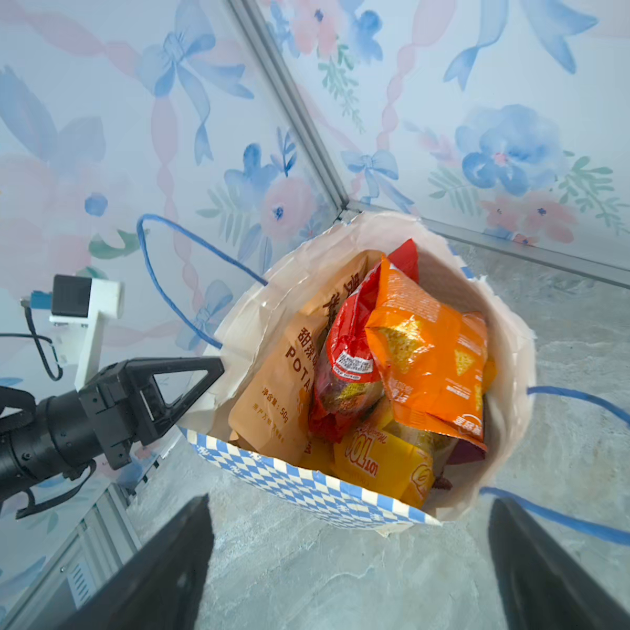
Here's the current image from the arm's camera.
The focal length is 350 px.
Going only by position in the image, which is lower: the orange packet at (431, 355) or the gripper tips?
the gripper tips
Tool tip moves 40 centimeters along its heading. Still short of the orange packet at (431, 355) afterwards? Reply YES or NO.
NO
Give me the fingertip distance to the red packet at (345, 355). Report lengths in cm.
23.7 centimeters
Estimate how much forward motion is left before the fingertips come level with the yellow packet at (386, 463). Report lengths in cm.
16.8 centimeters
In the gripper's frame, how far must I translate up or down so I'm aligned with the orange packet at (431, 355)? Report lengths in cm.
6.7 centimeters down
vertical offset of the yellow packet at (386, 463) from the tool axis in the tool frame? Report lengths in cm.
16.7 centimeters down
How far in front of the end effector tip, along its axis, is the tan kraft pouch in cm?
19.6 centimeters
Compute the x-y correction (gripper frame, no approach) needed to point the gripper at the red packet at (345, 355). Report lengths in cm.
1.3 centimeters left, then 9.1 centimeters down
